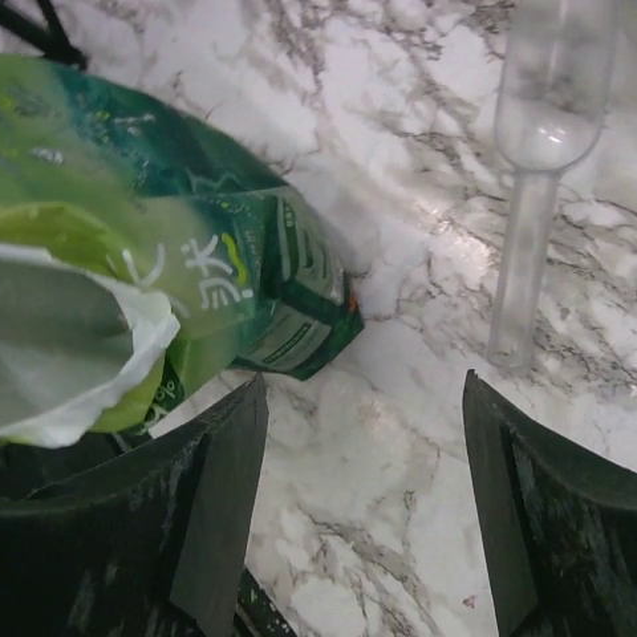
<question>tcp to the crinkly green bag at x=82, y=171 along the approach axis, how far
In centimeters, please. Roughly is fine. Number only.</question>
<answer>11</answer>
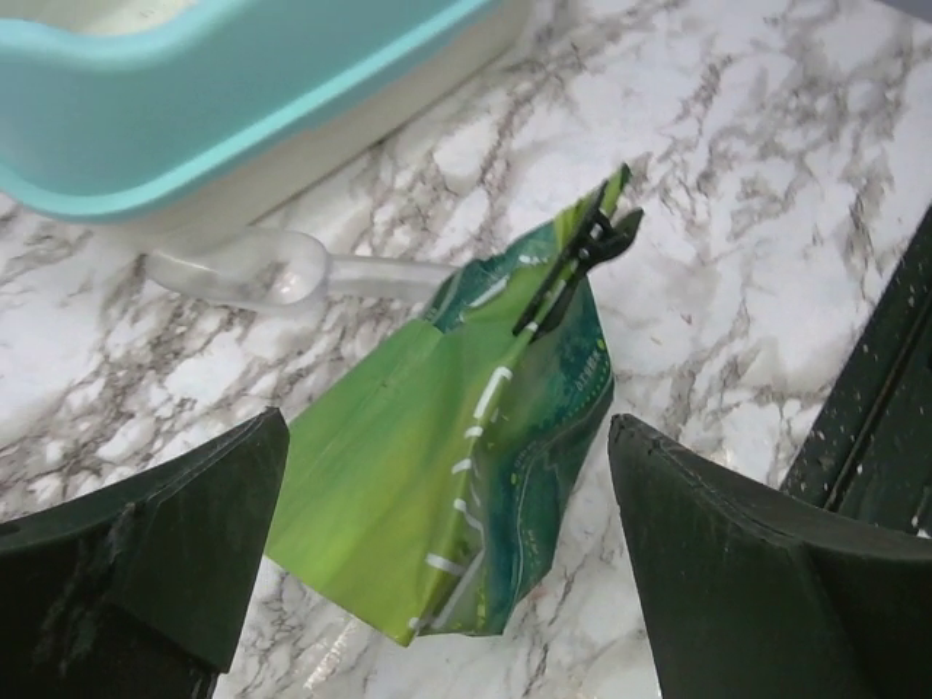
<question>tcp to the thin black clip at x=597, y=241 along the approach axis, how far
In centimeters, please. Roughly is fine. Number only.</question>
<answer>10</answer>
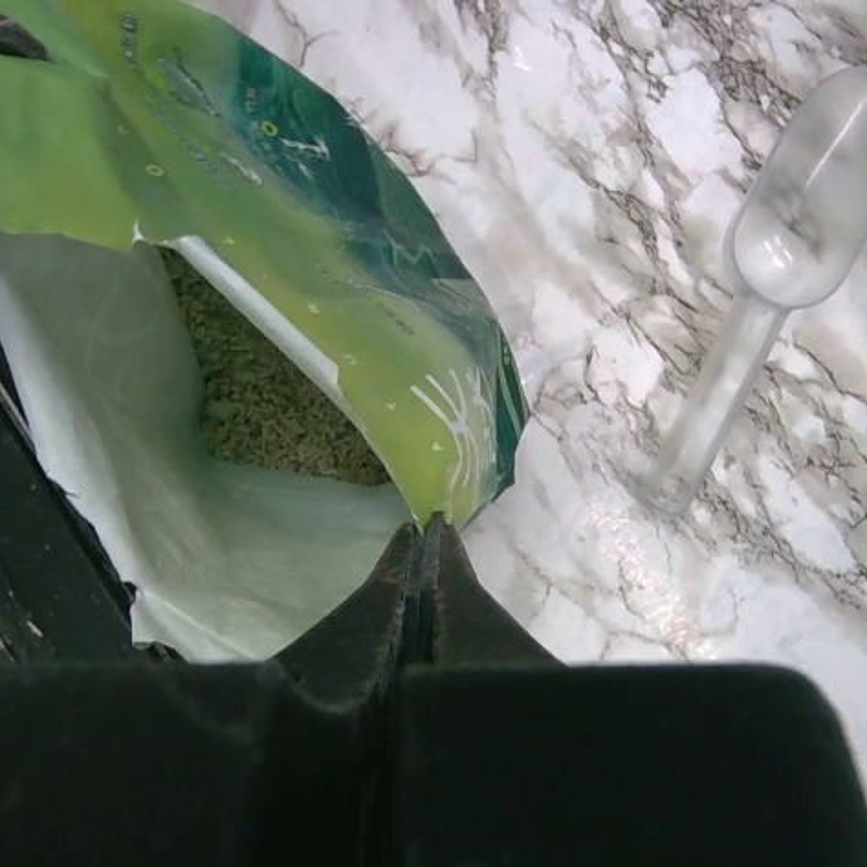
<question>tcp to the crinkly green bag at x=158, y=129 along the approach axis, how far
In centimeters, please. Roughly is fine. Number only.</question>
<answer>7</answer>
